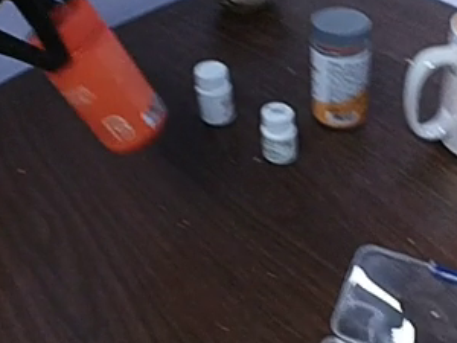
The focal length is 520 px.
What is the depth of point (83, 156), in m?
0.51
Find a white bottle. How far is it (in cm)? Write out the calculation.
Location: (214, 90)
Edge pixels: (210, 62), (219, 125)
Size in pixels = sqrt((219 - 210)^2 + (125 - 62)^2) = 64 px
Actual size ≈ 6.5 cm
Distance = focal length * actual size / size in pixels = 520 * 6.5 / 64 = 52.8 cm
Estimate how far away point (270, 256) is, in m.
0.40
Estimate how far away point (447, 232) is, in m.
0.40
